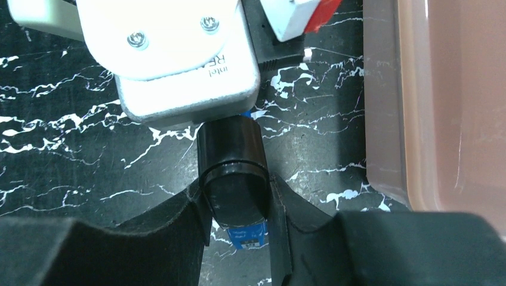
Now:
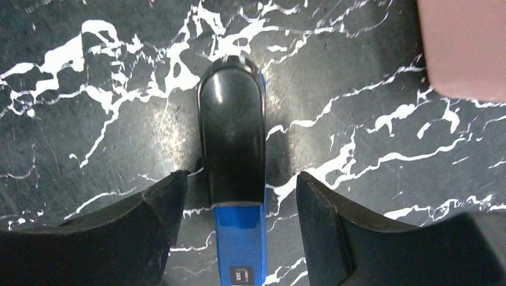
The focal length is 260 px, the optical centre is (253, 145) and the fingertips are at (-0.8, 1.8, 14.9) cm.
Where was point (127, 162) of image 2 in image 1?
[154, 174]
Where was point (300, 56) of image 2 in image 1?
[283, 138]
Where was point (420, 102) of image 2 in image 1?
[363, 191]
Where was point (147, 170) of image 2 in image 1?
[164, 183]
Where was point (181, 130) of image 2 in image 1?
[194, 163]
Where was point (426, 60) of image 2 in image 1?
[366, 162]
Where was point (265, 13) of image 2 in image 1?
[268, 106]
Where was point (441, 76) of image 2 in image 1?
[373, 178]
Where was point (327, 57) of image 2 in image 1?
[301, 143]
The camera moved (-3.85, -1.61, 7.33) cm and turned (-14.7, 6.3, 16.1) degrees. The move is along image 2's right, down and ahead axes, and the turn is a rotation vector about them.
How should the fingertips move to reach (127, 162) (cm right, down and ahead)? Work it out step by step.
Match in image 1: (154, 174)
Lens distortion: small
Corrected for the turn = (154, 174) rotated by (14.7, -6.3, -16.1) degrees = (124, 139)
Shift in y = 139 - 162 = -23 px
Pixels from centre = 139 - 145 = -6 px
Depth = (focal length · move down - pixels from centre · move ahead) / shift = (260 · (-1.61) - (-6) · 7.33) / (-23) = (-418.6 - (-43.98)) / (-23) = -374.62 / (-23) = 16.3 cm
Right of the camera = (x - centre x) · depth / focal length = (127 - 253) · 16.3 / 260 = -7.9 cm
Down from the camera = (y - centre y) · depth / focal length = (162 - 145) · 16.3 / 260 = 1.1 cm
Offset = (right, down, depth) - fingertips = (-7.9, 1.1, 16.3) - (-0.8, 1.8, 14.9) = (-7.1, -0.7, 1.4) cm
Between the fingers? no
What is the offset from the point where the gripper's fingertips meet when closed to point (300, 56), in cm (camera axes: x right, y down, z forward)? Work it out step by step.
Match in image 1: (283, 138)
Lens distortion: small
Corrected for the turn = (283, 138) rotated by (14.7, -6.3, -16.1) degrees = (242, 66)
Shift in x = 242 - 300 = -58 px
Pixels from centre = 242 - 253 = -11 px
Depth = (focal length · move right - pixels from centre · move ahead) / shift = (260 · (-3.85) - (-11) · 7.33) / (-58) = (-1001 - (-80.63)) / (-58) = -920.37 / (-58) = 15.9 cm
Right of the camera = (x - centre x) · depth / focal length = (300 - 253) · 15.9 / 260 = 2.9 cm
Down from the camera = (y - centre y) · depth / focal length = (56 - 145) · 15.9 / 260 = -5.4 cm
Offset = (right, down, depth) - fingertips = (2.9, -5.4, 15.9) - (-0.8, 1.8, 14.9) = (3.7, -7.2, 1.0) cm
Between the fingers? no
